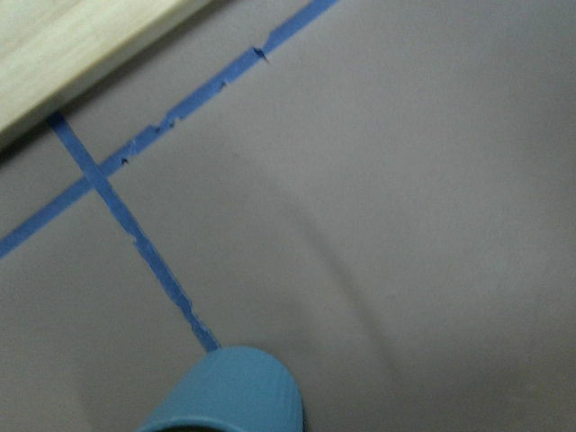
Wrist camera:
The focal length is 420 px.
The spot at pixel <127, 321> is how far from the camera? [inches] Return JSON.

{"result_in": 10.1}

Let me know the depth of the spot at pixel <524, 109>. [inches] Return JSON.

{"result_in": 9.7}

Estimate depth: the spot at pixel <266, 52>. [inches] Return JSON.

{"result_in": 10.0}

